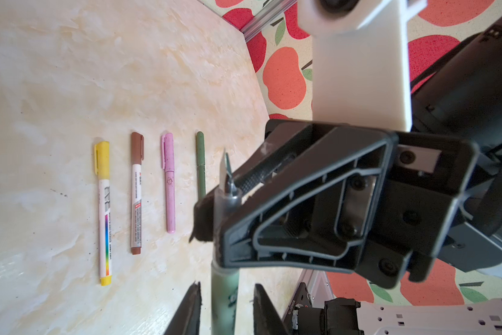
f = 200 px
Query: If you guide a person sharing the camera's view toward the yellow cap near column 102, row 146 by clock directions, with 12 straight ahead, is it closer to 3 o'clock or 9 o'clock?
Result: 9 o'clock
Query: If the photo were rotated a quarter turn counterclockwise, would the brown cap near column 136, row 136 end up nearer the top or bottom?
Result: bottom
